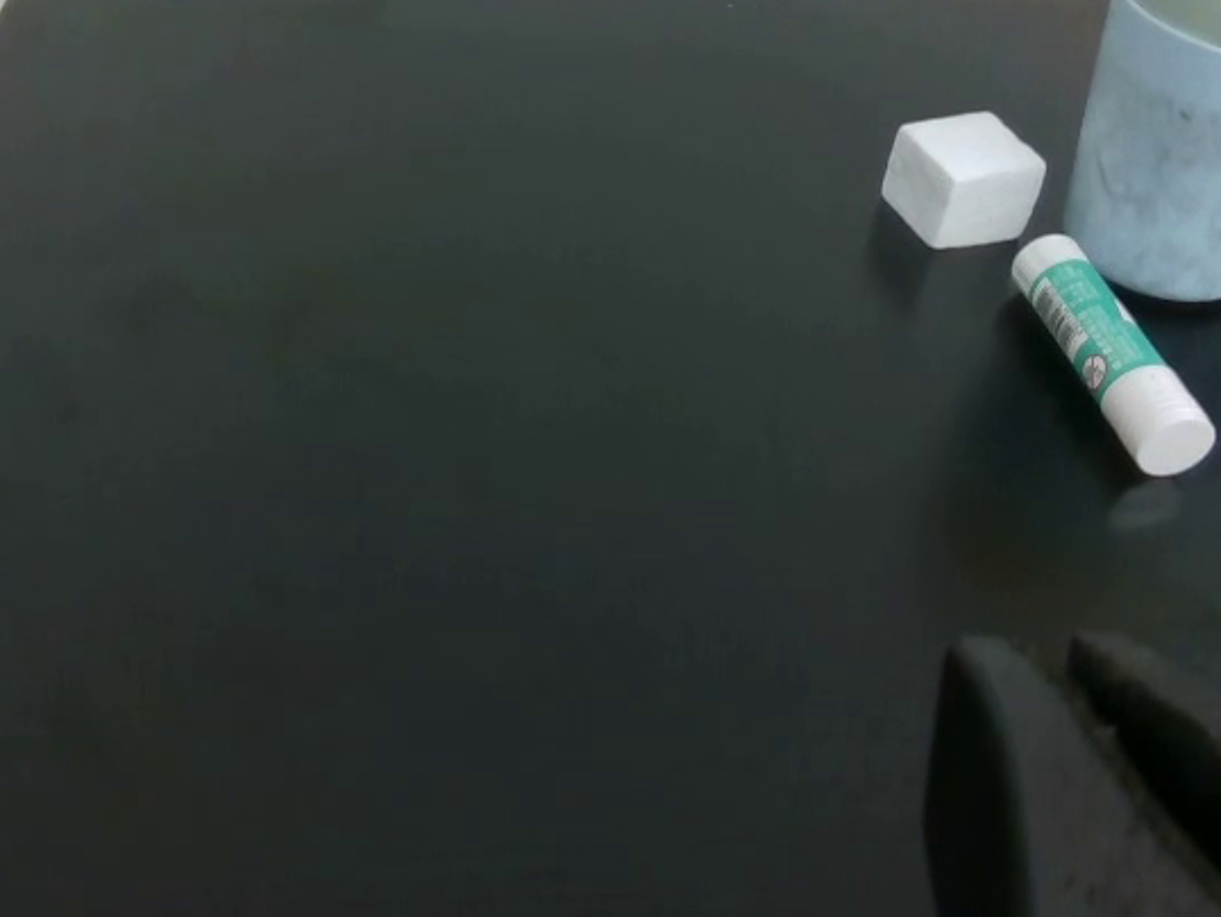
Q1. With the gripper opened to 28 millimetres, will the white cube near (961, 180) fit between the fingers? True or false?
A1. False.

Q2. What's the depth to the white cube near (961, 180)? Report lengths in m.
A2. 0.430 metres.

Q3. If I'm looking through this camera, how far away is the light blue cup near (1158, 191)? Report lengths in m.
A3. 0.411 metres.

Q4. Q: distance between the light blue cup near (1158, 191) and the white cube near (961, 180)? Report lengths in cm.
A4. 5.6 centimetres.

